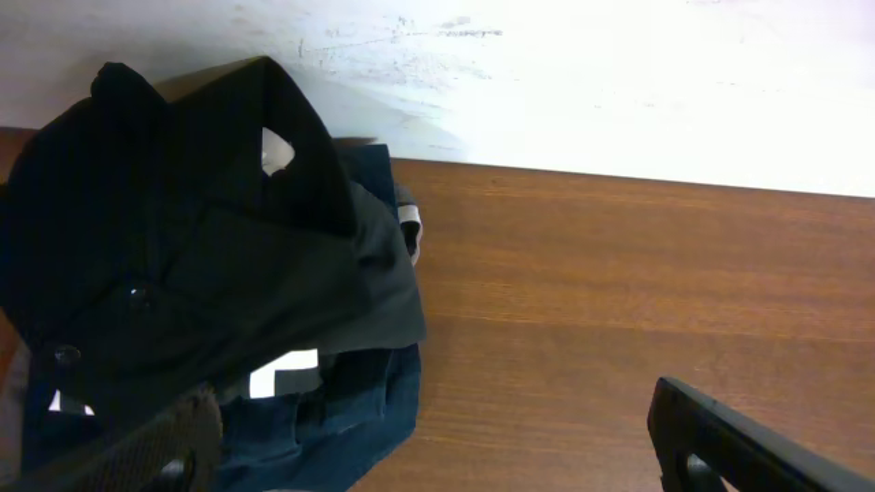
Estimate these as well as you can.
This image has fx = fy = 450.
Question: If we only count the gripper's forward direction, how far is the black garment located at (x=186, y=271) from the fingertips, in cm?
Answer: Approx. 15.4 cm.

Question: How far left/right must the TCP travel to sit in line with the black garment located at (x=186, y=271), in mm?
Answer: 147 mm left.

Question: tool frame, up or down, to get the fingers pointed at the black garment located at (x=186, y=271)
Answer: Down.

